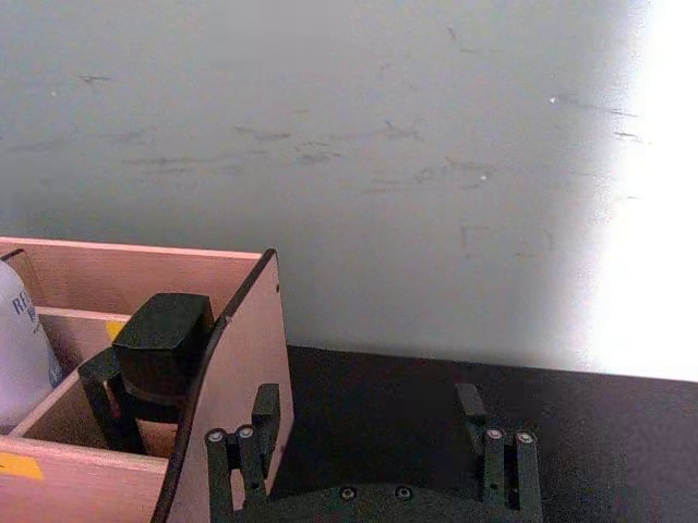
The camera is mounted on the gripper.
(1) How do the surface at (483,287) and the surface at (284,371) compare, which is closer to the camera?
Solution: the surface at (284,371)
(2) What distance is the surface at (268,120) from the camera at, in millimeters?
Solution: approximately 303 mm
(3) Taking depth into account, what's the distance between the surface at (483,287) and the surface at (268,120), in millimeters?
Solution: approximately 206 mm
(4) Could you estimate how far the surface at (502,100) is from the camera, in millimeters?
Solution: approximately 275 mm
